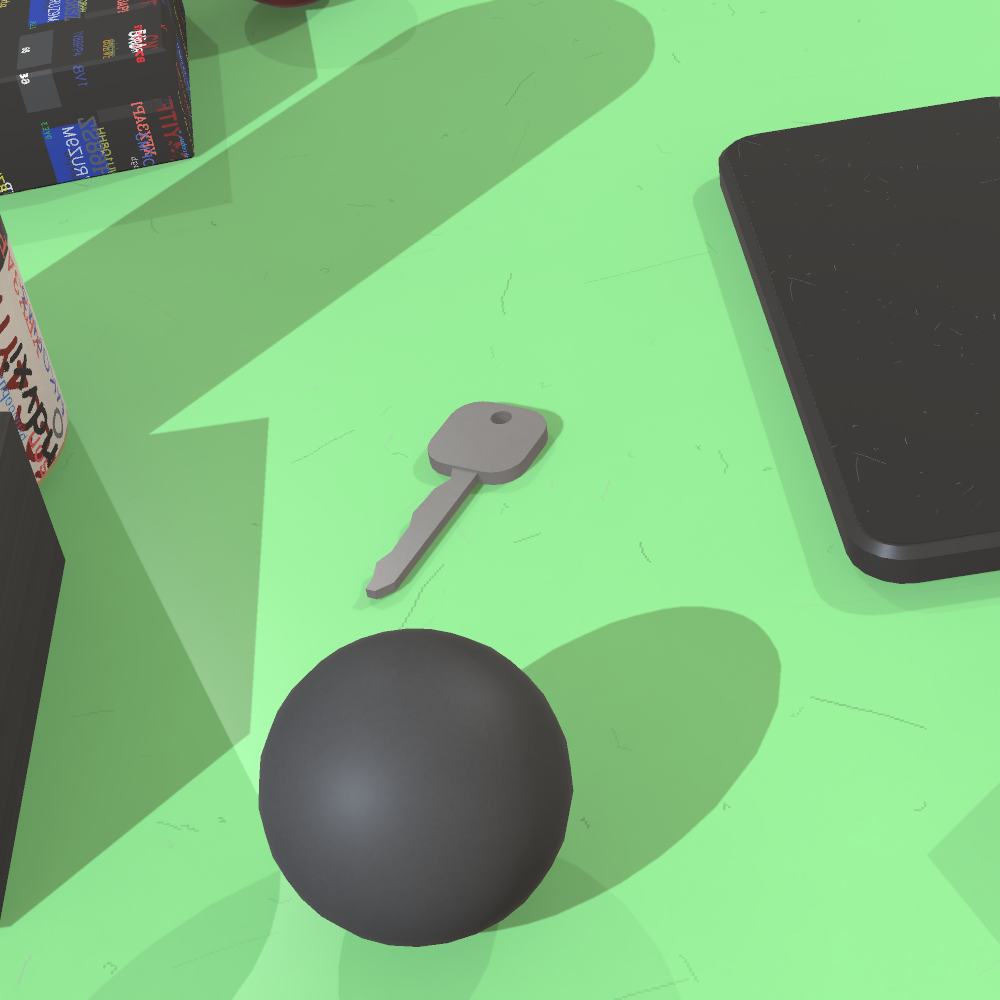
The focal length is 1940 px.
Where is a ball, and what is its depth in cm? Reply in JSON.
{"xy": [415, 787], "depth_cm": 24.3}
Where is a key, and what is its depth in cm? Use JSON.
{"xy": [469, 461], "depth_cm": 34.9}
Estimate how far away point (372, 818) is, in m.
0.243
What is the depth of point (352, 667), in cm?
25.4
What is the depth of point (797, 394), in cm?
34.7
